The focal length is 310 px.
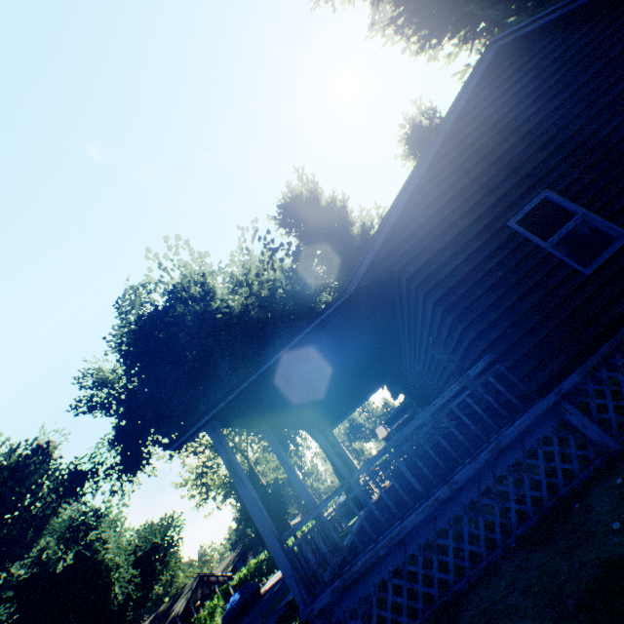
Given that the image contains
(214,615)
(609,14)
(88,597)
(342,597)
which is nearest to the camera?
(342,597)

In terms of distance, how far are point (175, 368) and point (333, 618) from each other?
66.5 ft

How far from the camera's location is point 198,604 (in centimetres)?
4262

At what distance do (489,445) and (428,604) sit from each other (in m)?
2.53

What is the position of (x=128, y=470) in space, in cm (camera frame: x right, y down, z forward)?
(-1648, 1421, 2798)

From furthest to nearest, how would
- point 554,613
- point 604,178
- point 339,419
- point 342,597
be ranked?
point 339,419 → point 604,178 → point 342,597 → point 554,613

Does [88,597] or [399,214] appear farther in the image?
[88,597]

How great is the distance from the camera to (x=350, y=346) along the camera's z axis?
8.49 meters

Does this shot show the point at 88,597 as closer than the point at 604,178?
No

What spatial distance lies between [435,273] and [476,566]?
4.68 metres

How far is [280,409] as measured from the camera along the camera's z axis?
8.58 m

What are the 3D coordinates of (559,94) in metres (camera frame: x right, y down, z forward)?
(5.26, -4.64, 6.64)

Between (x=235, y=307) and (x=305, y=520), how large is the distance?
78.1 feet

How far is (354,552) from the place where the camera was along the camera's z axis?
636 centimetres

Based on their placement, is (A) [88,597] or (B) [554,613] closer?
(B) [554,613]

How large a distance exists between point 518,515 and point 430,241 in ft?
16.2

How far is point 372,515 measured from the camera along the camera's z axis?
9.01m

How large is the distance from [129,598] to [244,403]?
5867 centimetres

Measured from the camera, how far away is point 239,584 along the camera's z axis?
146 feet

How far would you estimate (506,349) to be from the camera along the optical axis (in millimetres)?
5250

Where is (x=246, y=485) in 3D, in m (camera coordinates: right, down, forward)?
(-1.20, 3.17, 5.71)

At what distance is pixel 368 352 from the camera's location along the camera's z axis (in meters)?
10.0

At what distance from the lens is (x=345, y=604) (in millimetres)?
4750
